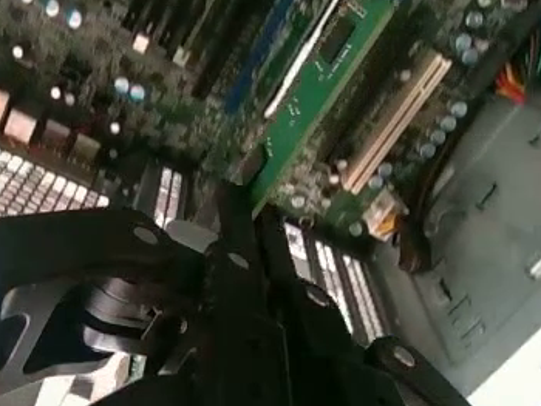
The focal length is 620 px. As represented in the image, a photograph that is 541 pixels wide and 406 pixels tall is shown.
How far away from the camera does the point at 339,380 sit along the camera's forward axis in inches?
3.85

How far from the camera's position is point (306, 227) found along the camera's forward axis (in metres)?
0.386

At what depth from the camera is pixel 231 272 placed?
0.117m

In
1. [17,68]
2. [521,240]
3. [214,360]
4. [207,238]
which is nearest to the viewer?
[214,360]

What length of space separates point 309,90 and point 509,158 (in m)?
0.186

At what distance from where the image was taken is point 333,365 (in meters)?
0.103

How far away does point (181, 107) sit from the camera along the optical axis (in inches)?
13.65

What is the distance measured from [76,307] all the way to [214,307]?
2.6 cm

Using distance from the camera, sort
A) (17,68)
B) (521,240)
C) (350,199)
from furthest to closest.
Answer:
(350,199), (17,68), (521,240)

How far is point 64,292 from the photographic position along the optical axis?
0.315 ft

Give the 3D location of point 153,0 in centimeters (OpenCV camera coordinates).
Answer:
(-6.0, -10.3, 31.7)

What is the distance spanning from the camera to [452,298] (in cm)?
30.5

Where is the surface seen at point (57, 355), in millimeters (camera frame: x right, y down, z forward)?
(-36, 26, 100)

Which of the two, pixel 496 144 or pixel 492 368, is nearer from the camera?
pixel 492 368

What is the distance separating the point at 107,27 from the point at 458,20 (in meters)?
0.183

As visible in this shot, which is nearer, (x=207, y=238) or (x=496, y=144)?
(x=207, y=238)

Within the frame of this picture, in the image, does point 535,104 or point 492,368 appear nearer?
point 492,368

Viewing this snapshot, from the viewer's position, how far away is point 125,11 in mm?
321

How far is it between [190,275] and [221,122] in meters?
0.242

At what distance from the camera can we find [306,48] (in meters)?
0.267

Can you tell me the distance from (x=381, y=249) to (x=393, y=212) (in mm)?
36

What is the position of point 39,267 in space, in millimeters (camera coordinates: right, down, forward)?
(-36, 10, 91)

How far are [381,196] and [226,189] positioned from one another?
227mm
